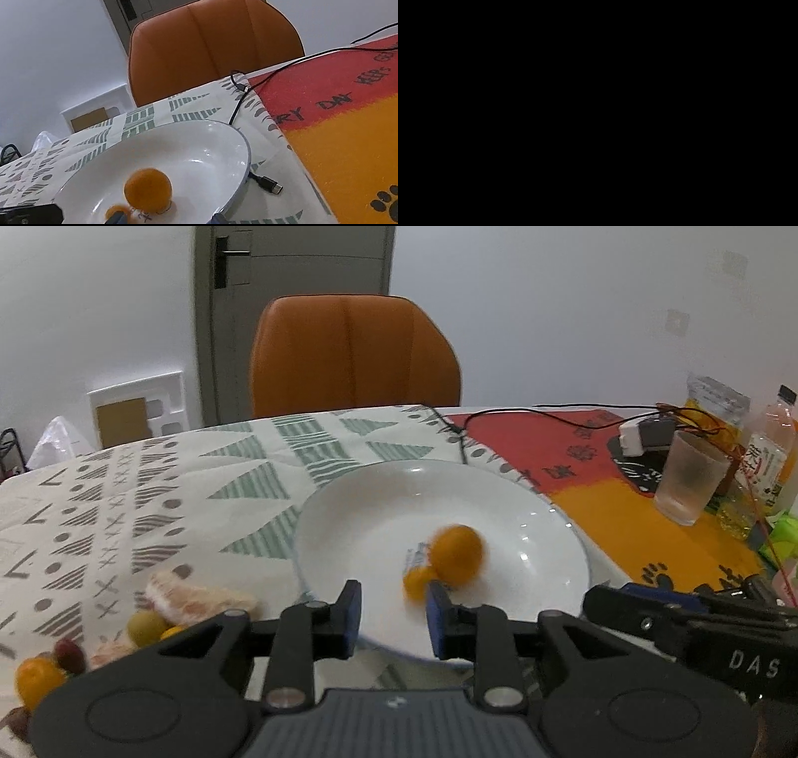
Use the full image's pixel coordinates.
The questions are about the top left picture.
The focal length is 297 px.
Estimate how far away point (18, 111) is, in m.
1.842
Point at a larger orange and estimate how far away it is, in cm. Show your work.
Location: (148, 188)
Edge pixels: (123, 191), (172, 191)
Apparent size = 172 - 123 = 49 px
Physical size ≈ 4.4 cm
Depth = focal length × physical size / apparent size = 297 × 4.4 / 49 = 26.7 cm
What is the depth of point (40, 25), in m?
1.599
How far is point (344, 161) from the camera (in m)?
0.245
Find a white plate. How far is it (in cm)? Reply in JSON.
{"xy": [218, 140], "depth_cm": 29.8}
